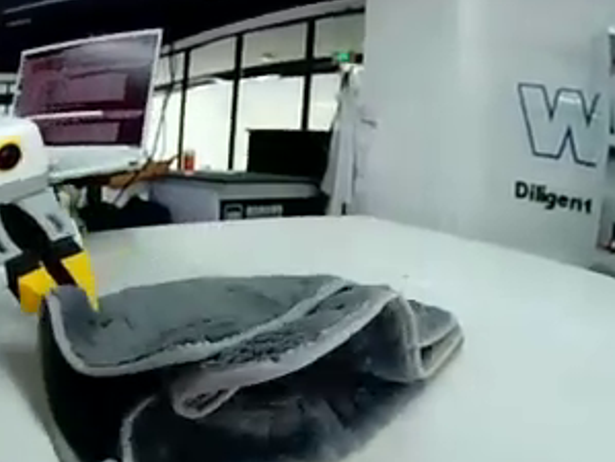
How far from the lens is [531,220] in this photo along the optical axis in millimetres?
2465

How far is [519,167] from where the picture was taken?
8.171 feet

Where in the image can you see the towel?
(239, 382)

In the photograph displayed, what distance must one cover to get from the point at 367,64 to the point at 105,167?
8.637 ft

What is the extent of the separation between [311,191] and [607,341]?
249.2 cm

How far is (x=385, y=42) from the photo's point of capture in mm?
2791

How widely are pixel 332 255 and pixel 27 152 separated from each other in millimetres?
504

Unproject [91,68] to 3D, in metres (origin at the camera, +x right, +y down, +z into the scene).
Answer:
(-0.385, -0.317, 0.706)

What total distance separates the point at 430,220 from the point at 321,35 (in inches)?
88.45

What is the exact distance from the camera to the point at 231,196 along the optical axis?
246.1cm

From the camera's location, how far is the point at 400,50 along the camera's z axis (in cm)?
274.0

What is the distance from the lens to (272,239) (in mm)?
798

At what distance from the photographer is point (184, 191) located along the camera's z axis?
2.52 meters

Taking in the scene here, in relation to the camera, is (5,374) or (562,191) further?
(562,191)

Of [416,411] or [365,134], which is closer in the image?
[416,411]

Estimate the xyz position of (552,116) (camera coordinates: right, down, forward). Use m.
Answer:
(1.514, -0.738, 2.333)

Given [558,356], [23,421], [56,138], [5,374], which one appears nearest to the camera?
[23,421]

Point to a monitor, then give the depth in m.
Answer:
(93, 93), 0.703 m

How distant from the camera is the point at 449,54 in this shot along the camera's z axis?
2.55 m
